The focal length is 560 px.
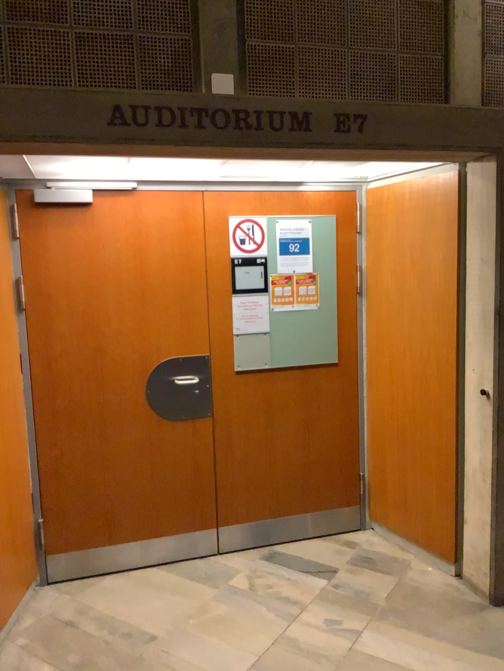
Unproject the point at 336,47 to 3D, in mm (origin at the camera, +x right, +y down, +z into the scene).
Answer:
(383, -1267, 2529)

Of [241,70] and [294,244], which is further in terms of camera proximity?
[294,244]

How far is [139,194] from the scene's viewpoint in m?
2.91

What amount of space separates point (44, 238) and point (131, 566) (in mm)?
1816

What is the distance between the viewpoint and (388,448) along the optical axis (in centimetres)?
327

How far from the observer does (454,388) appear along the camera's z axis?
282 cm

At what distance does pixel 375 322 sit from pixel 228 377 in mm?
919

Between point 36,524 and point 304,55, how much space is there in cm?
266

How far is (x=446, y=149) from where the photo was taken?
2369 mm

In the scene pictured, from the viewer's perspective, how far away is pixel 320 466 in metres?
3.37

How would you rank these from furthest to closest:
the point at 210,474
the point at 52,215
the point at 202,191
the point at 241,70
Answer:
the point at 210,474 → the point at 202,191 → the point at 52,215 → the point at 241,70

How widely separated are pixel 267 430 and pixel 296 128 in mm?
1737

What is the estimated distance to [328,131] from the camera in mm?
2223

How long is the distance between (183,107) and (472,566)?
2482mm

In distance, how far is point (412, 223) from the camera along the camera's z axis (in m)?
2.96

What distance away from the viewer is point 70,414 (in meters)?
2.94

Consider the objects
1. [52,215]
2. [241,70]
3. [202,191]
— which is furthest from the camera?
[202,191]

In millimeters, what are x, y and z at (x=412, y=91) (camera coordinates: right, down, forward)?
(761, -1117, 2650)

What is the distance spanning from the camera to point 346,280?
3295 millimetres

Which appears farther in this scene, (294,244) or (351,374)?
(351,374)

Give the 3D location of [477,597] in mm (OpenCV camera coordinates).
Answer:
(1088, 1295, 2695)

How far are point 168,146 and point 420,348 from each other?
5.58 ft

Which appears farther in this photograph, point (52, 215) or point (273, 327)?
point (273, 327)
